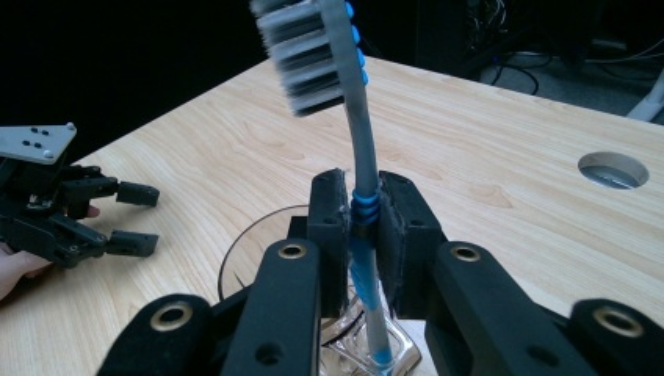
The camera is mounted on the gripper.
Need the farther of point (169, 124) and the toothbrush located at (360, 168) from the camera. Answer in a sentence. Answer: The farther one is point (169, 124).
Is point (201, 231) less than 20 centimeters out from the lens? Answer: No.
What's the depth to point (556, 94), in centimeters? Tell me briefly. Answer: Approximately 142.0 centimeters.
how far away is point (379, 50) from the camera in this shot
(in centimeters) Answer in a sentence. Answer: It's 134.1 centimeters away.
